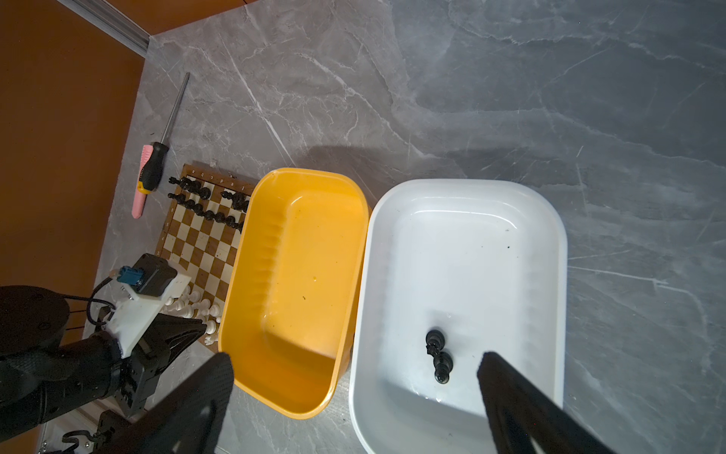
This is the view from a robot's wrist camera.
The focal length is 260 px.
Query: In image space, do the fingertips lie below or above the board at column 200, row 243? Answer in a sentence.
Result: In the photo, the fingertips are below the board at column 200, row 243.
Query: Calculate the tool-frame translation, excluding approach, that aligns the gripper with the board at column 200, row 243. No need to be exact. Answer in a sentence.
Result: The in-plane displacement from the gripper axis to the board at column 200, row 243 amounts to 25 cm to the left and 13 cm down.
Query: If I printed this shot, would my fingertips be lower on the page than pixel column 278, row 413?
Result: No.
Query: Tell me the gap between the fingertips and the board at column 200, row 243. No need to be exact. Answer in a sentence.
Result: The board at column 200, row 243 is located 41 cm from the end effector's fingertips.
